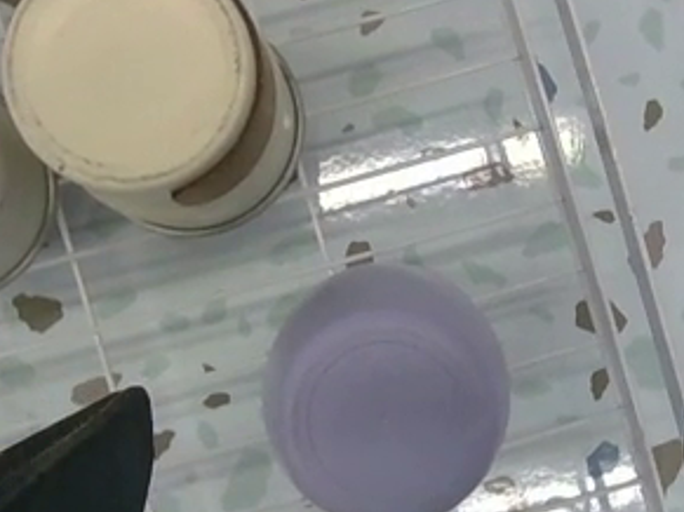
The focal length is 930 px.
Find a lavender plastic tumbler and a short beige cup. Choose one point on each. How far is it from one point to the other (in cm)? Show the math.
Lavender plastic tumbler: at (389, 381), depth: about 21.6 cm
Short beige cup: at (149, 90), depth: about 23.4 cm
Offset in the image plane: about 9.5 cm
Depth offset = 23.4 - 21.6 = 1.8 cm
Distance = sqrt(offset in the image plane^2 + depth offset^2) = sqrt(9.5^2 + 1.8^2) = 9.7 cm
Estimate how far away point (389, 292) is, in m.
0.22
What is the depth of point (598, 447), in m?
0.38
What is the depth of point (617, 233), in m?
0.37
